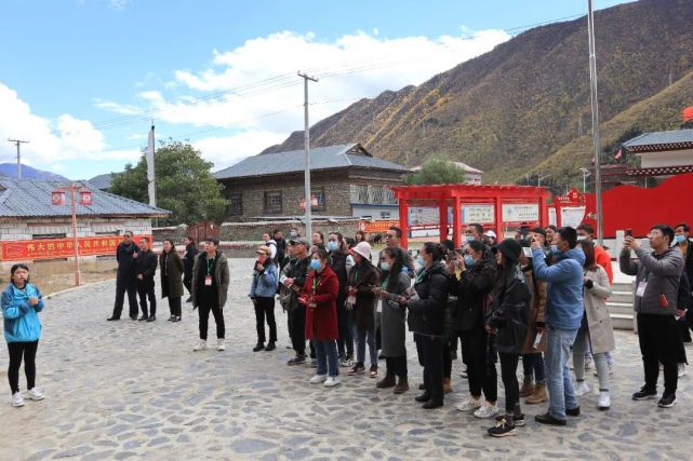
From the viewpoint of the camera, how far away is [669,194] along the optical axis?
53.9ft

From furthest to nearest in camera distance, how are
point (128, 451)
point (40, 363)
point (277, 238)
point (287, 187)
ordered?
point (287, 187) → point (277, 238) → point (40, 363) → point (128, 451)

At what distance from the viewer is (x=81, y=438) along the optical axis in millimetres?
5012

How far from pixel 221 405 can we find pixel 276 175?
39.1 metres

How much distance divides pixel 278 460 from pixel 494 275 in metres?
2.45

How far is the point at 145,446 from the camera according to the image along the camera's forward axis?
188 inches

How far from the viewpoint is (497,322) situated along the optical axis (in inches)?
186

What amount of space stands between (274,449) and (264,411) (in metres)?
0.98

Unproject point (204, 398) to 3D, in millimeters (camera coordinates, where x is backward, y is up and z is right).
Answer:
(-6066, -1901, -1597)

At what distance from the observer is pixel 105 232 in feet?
94.5

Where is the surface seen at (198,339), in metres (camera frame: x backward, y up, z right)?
(-9.27, -1.88, -2.55)

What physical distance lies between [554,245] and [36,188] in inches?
1153

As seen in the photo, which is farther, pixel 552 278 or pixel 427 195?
pixel 427 195

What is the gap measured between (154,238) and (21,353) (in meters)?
32.8

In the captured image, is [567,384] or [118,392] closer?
[567,384]

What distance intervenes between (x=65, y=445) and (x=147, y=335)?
199 inches

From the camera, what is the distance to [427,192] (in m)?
15.6

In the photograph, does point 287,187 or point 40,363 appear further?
point 287,187

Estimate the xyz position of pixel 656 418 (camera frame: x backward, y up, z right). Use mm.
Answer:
(-5102, -1783, 2942)

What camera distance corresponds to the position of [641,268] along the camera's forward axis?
5.77 m

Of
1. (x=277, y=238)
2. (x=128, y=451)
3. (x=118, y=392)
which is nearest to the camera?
(x=128, y=451)

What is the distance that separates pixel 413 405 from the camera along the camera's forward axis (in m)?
5.69

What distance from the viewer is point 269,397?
19.9 feet
